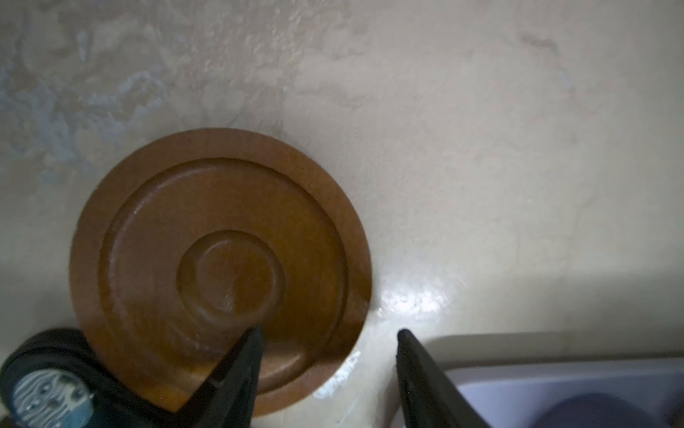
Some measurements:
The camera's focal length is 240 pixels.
farther item, point (423, 313) vs point (217, 390)	Point (423, 313).
distance camera to point (518, 291)	115 millimetres.
camera-to-point (76, 368) distance	94 millimetres.
point (404, 369) observed depth	91 millimetres.
point (69, 96) camera distance	84 millimetres.
